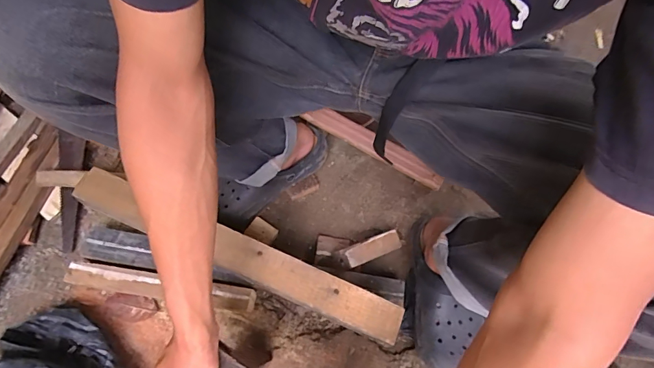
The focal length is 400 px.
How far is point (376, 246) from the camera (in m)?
0.704
